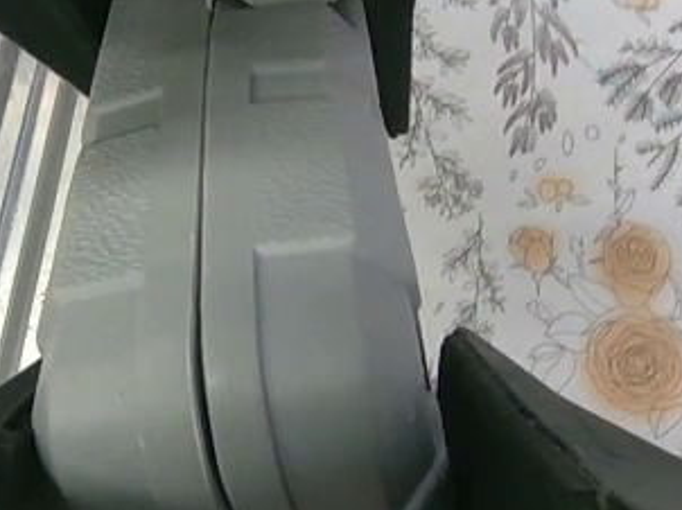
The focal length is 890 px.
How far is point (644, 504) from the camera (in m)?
0.075
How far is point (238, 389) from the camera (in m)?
0.096
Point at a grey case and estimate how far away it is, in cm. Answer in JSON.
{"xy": [238, 432], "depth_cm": 9.6}
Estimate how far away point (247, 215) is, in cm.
10.9
